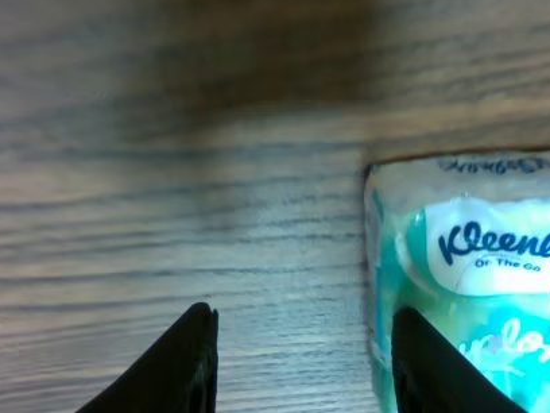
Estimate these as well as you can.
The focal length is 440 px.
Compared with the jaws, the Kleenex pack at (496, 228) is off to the right.
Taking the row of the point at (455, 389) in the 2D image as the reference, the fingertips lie above it.
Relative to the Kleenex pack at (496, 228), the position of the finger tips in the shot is lower.
